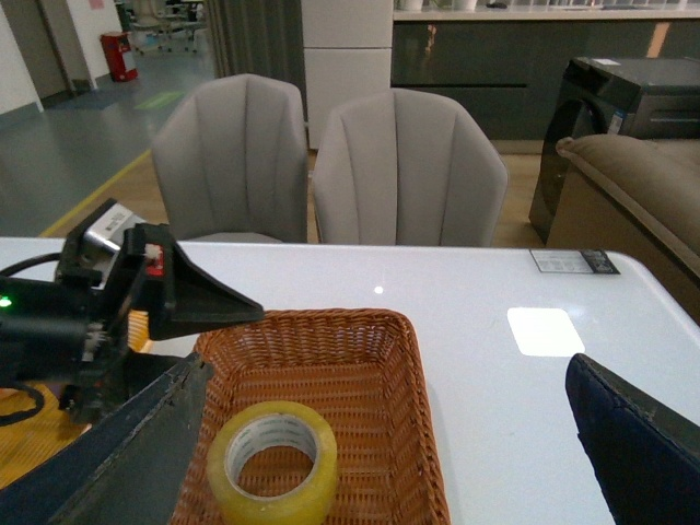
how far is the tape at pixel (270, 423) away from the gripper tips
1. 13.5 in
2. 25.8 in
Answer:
1.
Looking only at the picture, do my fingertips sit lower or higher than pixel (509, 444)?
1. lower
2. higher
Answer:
2.
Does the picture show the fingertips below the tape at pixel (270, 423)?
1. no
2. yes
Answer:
1.
